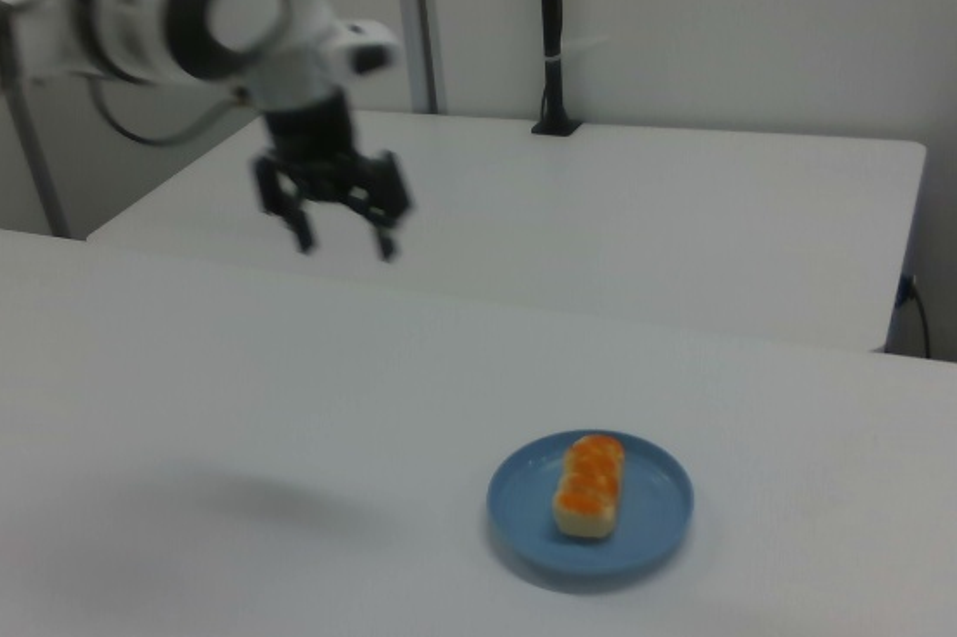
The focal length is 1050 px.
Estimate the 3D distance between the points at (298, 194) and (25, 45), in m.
0.269
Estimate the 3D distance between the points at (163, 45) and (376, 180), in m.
0.225
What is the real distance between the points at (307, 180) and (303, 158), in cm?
4.4
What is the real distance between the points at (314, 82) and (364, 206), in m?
0.122
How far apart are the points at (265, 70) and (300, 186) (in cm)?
12.5
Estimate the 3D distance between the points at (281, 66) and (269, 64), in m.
0.010
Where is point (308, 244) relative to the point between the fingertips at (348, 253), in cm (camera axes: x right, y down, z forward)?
-3.9, -1.0, 1.7
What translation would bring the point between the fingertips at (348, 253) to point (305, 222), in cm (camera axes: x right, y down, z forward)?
-4.1, -3.0, 0.8
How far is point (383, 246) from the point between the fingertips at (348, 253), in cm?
5.4
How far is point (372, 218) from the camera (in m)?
0.919
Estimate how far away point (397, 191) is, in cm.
90.3
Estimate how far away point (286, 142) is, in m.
0.875
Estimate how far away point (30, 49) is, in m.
0.755
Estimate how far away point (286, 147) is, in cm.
87.8
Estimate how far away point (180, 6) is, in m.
0.717
